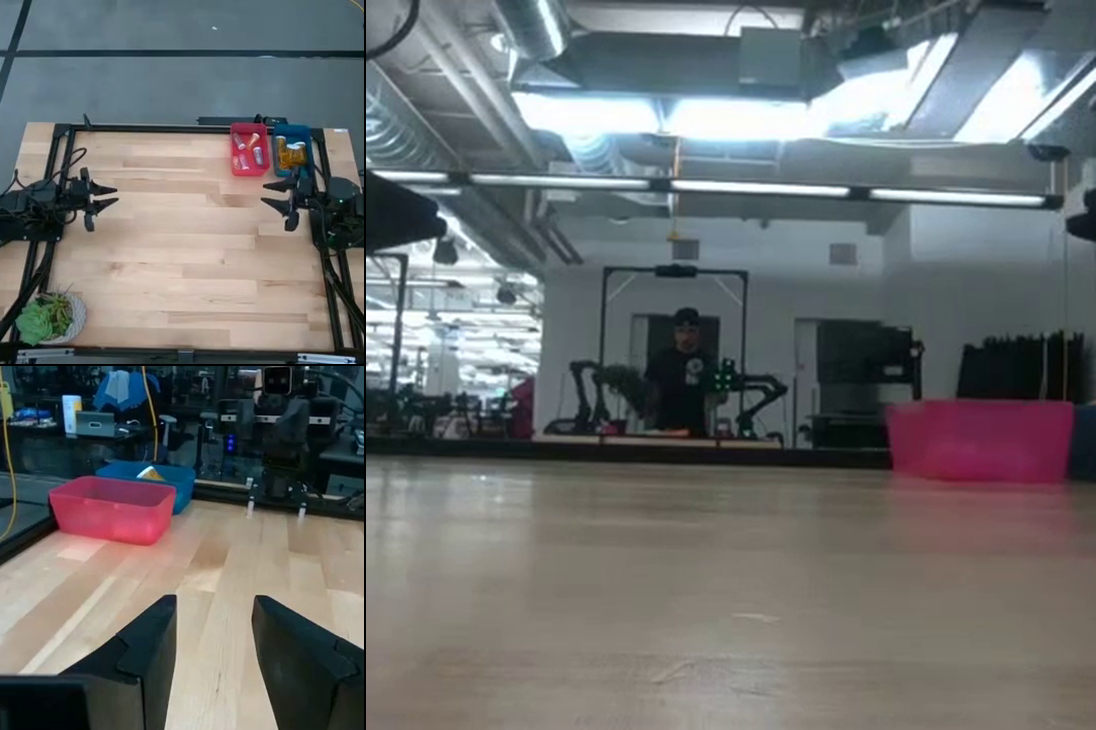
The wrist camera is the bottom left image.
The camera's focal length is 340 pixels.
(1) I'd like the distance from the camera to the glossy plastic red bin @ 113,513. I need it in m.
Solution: It's 0.510 meters away.
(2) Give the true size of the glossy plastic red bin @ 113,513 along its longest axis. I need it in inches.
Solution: It's about 7.8 inches long.
